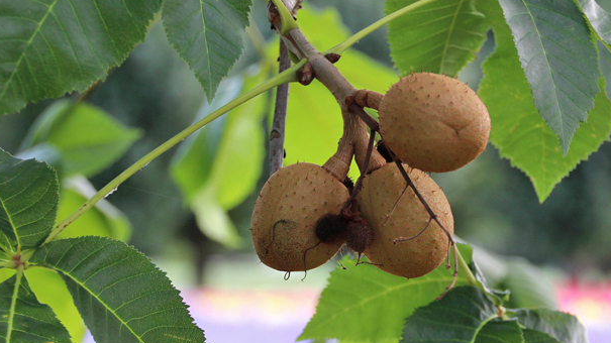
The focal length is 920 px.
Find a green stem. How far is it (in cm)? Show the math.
Position in the image: (173, 142)
Edges: (43, 241), (304, 62)
Apparent size = sqrt((304 - 43)^2 + (241 - 62)^2) = 316 px
Physical size: about 10.5 cm
Depth = focal length * physical size / apparent size = 920 * 10.5 / 316 = 30.6 cm
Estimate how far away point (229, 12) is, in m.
0.29
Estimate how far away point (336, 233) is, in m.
0.30
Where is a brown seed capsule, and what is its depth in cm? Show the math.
Position in the image: (404, 222)
Edges: (386, 165), (421, 275)
Apparent size = sqrt((421 - 386)^2 + (275 - 165)^2) = 115 px
Physical size: about 3.7 cm
Depth = focal length * physical size / apparent size = 920 * 3.7 / 115 = 29.6 cm
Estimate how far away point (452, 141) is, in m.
0.28
